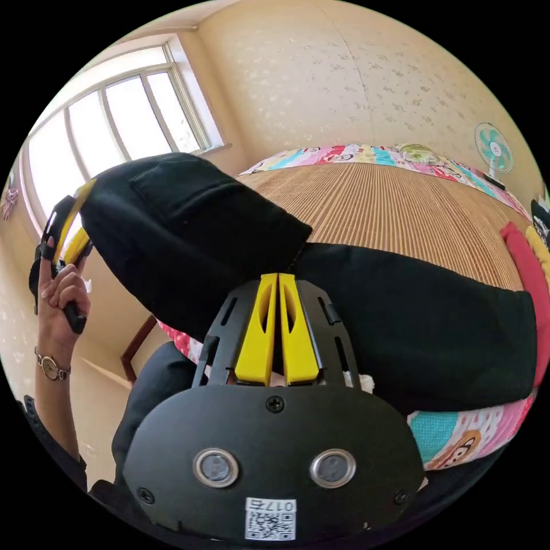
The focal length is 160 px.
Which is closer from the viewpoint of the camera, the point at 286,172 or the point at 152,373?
the point at 152,373

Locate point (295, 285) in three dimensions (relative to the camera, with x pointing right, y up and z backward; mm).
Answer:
(16, -4, -108)

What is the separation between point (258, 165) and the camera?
107.5 cm

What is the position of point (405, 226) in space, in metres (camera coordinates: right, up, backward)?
(0.257, 0.105, -0.239)

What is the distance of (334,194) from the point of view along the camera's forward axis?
15.10 inches

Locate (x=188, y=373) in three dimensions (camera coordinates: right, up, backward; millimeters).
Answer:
(-121, -134, -189)

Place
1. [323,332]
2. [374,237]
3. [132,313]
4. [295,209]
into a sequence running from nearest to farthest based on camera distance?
[323,332] < [374,237] < [295,209] < [132,313]

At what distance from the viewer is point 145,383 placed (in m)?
0.168

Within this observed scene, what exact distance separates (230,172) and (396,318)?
178.3cm

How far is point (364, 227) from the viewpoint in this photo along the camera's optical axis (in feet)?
0.865

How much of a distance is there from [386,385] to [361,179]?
578mm

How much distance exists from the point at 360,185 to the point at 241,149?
163.5 cm

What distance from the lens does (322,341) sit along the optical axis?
0.071 m

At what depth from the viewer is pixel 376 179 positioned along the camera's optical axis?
0.416m

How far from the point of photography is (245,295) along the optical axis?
0.098m

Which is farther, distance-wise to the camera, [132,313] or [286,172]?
[132,313]

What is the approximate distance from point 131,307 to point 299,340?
1.468 m

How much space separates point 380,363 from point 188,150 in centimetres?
198.4

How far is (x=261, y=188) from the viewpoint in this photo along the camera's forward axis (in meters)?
0.591

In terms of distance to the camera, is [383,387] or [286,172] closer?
[383,387]

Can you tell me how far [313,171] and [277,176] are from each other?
170 millimetres

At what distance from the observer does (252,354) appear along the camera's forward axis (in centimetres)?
6.7

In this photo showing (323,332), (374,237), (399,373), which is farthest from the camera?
(374,237)
